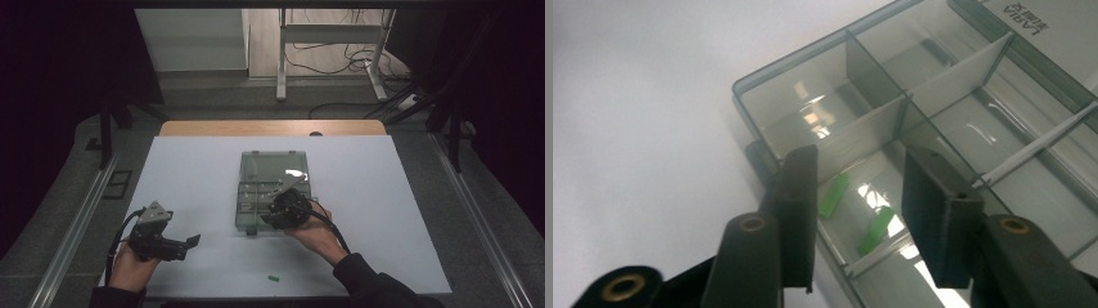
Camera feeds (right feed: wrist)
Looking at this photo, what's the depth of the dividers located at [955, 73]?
15.1 centimeters.
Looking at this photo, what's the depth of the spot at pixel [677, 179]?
17.9 centimeters.
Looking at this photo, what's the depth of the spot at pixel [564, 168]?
18.7 centimeters.
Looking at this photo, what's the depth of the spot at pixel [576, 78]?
21.6 centimeters.
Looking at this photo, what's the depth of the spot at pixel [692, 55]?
21.7 centimeters.
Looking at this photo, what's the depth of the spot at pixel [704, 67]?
21.2 centimeters.
